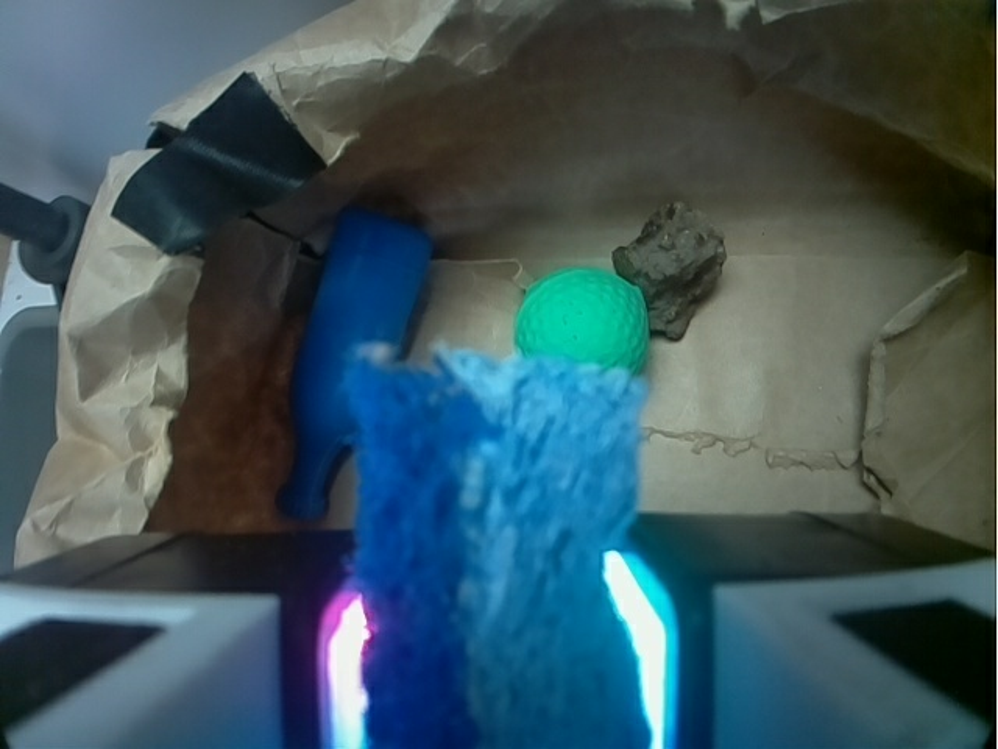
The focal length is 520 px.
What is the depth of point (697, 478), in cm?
15.7
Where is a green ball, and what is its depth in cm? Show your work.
Position in the image: (580, 312)
Edges: (523, 306), (648, 327)
Span in the image = sqrt((648 - 523)^2 + (327 - 306)^2) = 127 px
Physical span ≈ 3.5 cm
Distance = focal length * physical span / span in the image = 520 * 3.5 / 127 = 14.3 cm
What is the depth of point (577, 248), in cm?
17.9
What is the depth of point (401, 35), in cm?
9.9
